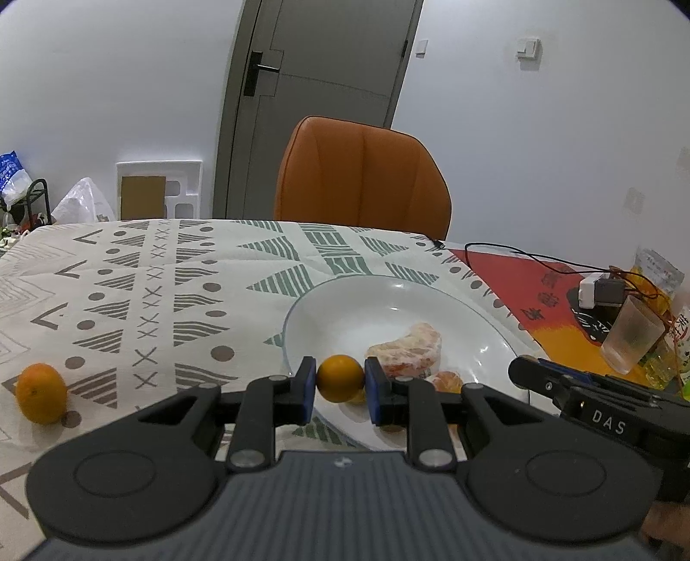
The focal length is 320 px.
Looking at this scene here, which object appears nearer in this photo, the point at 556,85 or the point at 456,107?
the point at 556,85

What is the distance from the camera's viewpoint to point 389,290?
322 mm

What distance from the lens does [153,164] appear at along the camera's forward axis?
1312 mm

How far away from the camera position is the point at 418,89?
1.37 meters

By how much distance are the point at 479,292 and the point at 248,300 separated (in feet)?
0.97

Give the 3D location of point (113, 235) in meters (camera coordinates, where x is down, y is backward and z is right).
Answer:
(-0.071, -0.350, -0.311)

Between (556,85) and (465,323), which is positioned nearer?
(465,323)

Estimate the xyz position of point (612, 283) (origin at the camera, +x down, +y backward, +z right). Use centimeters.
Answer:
(-1.0, -46.2, 52.8)

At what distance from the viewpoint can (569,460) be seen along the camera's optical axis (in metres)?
0.05

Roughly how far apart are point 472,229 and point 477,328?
38.03 inches

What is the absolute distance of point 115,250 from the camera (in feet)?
1.07

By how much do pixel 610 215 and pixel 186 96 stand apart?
68.76 inches

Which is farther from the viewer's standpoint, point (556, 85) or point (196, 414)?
point (556, 85)

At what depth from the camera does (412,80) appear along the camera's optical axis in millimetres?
1412

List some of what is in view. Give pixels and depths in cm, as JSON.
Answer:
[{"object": "plate", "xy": [302, 311], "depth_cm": 26.1}]

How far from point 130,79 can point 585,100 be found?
1.84 meters

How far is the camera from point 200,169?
1.43 metres

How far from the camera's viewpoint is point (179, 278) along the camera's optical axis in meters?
0.31
